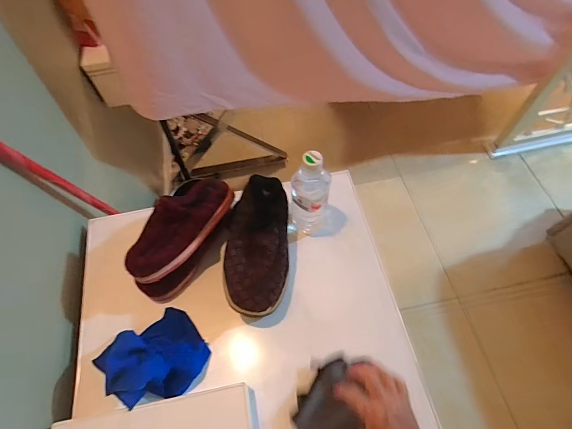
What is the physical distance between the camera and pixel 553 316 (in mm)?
1307

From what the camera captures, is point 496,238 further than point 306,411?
Yes

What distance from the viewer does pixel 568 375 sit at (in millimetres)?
1266

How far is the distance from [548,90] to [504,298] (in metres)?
0.85

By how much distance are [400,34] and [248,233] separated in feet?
2.62

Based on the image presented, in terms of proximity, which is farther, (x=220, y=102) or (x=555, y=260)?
(x=555, y=260)

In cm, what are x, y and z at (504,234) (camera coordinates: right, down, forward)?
(87.5, 7.9, 140.2)

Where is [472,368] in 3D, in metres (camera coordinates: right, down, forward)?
(0.667, 0.553, 1.250)

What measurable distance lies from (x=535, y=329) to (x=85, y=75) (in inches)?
69.85

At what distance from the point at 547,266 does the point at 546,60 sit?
761mm

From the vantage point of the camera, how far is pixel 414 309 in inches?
54.68

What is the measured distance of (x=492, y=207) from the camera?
4.830 feet

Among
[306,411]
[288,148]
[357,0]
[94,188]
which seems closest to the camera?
[306,411]

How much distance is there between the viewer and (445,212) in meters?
1.61

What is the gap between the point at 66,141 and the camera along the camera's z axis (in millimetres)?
776

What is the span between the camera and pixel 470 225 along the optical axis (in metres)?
1.52

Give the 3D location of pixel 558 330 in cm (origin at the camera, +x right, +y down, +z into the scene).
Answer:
(100.6, 42.9, 129.4)

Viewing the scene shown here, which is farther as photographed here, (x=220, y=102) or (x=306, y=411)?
(x=220, y=102)

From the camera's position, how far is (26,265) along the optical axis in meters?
0.56

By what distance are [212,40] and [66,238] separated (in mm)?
544

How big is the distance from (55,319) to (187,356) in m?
0.25

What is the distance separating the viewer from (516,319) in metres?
1.35

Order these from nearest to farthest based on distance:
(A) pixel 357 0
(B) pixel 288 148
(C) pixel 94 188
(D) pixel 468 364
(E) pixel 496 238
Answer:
1. (C) pixel 94 188
2. (A) pixel 357 0
3. (D) pixel 468 364
4. (E) pixel 496 238
5. (B) pixel 288 148
